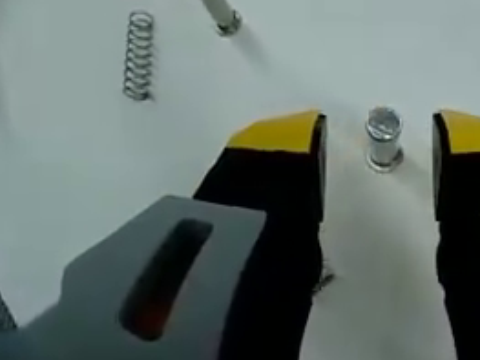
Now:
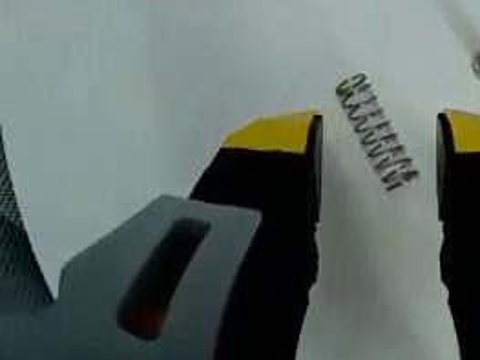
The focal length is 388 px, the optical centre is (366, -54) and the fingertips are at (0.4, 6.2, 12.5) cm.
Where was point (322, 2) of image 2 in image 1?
[207, 131]
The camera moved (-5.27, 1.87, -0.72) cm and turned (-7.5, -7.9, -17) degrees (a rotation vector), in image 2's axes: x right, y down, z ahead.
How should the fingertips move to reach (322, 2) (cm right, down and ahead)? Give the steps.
Match in image 1: (207, 131)
Lens distortion: too large to triangulate
Depth by eye ≈ 18.9 cm
Right of the camera = (x − centre x) × depth / focal length = (322 − 366) × 18.9 / 388 = -2.1 cm
Down from the camera = (y − centre y) × depth / focal length = (2 − (-54)) × 18.9 / 388 = 2.7 cm
Offset = (right, down, depth) − fingertips = (-2.1, 2.7, 18.9) − (0.4, 6.2, 12.5) = (-2.5, -3.5, 6.4) cm
Between the fingers? no
